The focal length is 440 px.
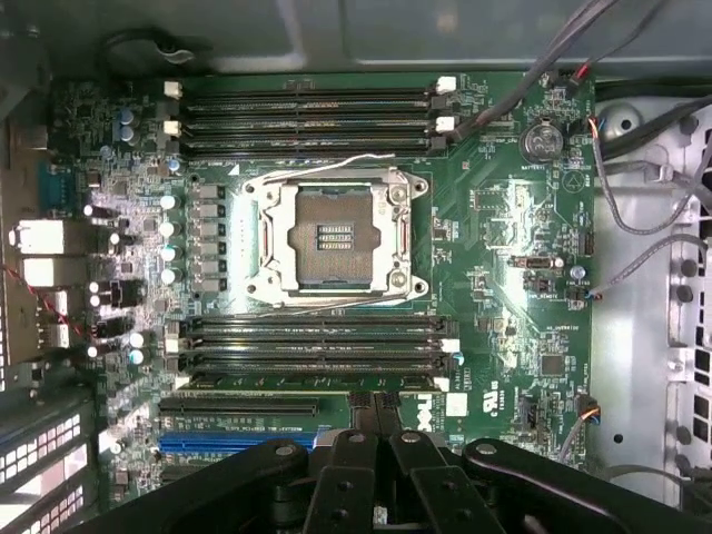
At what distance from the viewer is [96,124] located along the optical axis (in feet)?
0.817

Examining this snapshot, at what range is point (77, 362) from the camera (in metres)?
0.253

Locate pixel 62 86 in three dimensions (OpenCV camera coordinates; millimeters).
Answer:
(-168, -107, 249)

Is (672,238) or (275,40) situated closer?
(275,40)

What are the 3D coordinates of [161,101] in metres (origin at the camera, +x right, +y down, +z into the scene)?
(-0.109, -0.096, 0.245)

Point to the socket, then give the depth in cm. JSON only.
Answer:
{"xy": [333, 235], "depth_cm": 24.4}

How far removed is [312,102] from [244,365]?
153mm

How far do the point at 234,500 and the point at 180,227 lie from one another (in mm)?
193

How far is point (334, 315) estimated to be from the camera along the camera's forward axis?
247 millimetres

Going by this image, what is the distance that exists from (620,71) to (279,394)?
0.866 ft

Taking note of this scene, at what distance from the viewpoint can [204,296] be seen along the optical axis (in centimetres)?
25.1

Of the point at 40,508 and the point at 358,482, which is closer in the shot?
the point at 358,482

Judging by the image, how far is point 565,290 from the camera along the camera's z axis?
24.3 centimetres

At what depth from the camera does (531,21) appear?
0.197 metres

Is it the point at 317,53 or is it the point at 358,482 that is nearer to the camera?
the point at 358,482

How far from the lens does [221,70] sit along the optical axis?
0.246 meters

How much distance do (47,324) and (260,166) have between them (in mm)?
147

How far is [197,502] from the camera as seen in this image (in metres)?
0.079
